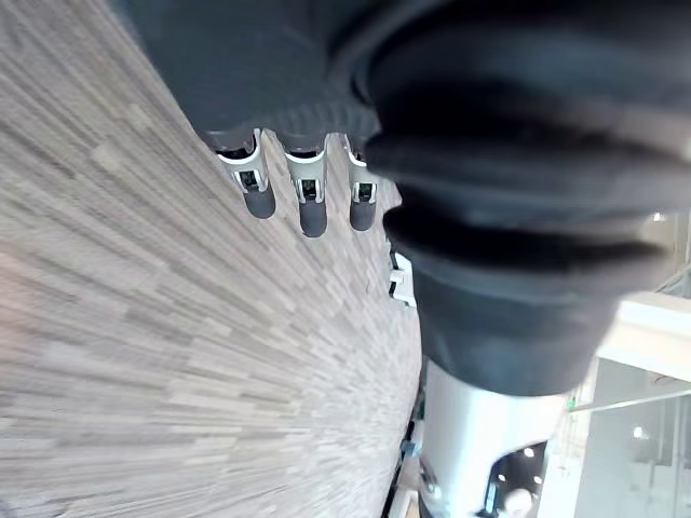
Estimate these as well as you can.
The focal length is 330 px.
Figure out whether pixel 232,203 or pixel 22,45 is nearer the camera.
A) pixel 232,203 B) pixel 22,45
B)
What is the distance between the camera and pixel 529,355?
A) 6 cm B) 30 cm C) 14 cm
A)
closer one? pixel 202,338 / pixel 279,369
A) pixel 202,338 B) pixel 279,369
A)
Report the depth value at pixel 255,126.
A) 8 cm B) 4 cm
A)
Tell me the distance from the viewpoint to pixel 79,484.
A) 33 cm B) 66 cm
B)
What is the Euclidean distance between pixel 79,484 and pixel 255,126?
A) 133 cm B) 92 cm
B)
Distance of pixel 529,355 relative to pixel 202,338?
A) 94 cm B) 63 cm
A)
